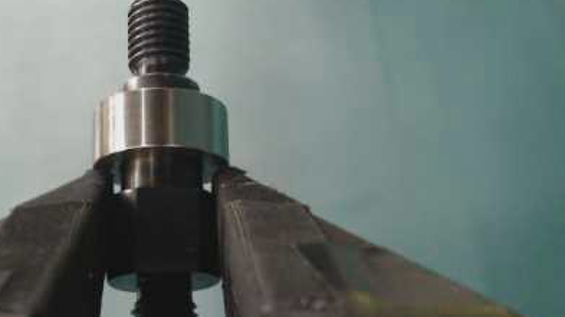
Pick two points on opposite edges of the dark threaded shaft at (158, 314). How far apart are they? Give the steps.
Actual size ≈ 1.1 cm
Edges: (132, 314), (196, 314)
Size in the image = 196 − 132 = 64 px
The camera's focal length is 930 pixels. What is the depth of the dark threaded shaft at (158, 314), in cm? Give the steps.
Depth = focal length × actual size ÷ size in the image = 930 × 1.1 ÷ 64 = 16.0 cm
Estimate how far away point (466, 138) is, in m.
0.39
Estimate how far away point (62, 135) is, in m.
0.44
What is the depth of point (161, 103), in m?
0.16
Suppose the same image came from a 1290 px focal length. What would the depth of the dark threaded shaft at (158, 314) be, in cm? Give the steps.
Depth = focal length × actual size ÷ size in the image = 1290 × 1.1 ÷ 64 = 22.2 cm
